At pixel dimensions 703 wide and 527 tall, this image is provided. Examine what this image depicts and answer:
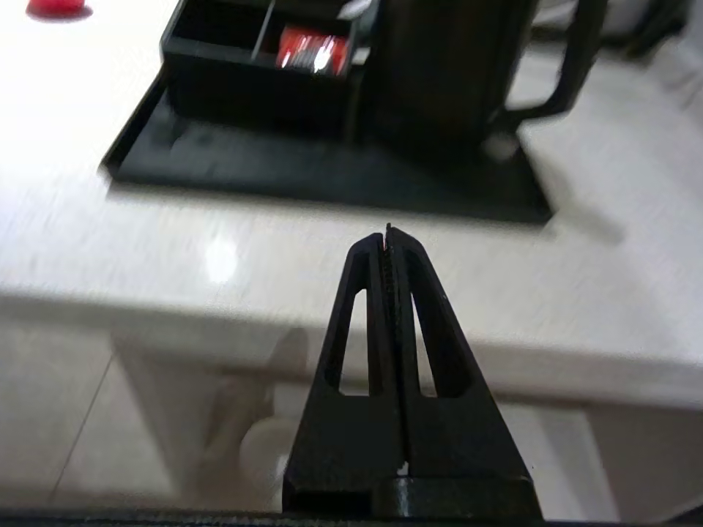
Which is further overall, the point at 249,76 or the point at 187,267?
the point at 249,76

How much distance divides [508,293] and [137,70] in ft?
1.311

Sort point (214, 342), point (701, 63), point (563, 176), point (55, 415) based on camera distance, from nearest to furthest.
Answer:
point (214, 342), point (563, 176), point (701, 63), point (55, 415)

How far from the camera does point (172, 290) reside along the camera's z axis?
27.8cm

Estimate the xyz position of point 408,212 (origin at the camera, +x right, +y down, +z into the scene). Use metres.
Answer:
(0.043, -0.039, 0.359)

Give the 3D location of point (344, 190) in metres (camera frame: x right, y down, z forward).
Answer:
(-0.006, -0.055, 0.359)

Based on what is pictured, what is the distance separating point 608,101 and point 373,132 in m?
0.326

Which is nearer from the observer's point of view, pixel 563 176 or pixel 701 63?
pixel 563 176

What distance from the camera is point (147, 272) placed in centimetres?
28.6

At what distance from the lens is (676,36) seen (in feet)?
2.045

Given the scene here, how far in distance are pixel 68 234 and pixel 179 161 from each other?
104 millimetres

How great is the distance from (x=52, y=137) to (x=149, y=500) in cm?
91.5

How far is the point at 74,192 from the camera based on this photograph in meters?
0.326

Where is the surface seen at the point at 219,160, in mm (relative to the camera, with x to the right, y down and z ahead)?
(-106, -82, 376)

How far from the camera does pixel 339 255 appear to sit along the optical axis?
0.316 m

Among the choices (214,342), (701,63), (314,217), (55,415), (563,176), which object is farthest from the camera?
(55,415)

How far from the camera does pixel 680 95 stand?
583 millimetres

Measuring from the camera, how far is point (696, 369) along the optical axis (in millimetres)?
305

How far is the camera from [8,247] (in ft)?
0.941

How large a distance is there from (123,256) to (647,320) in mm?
348

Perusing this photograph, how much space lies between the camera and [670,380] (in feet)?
1.031

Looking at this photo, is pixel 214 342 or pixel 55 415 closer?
pixel 214 342

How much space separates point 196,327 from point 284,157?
0.566ft
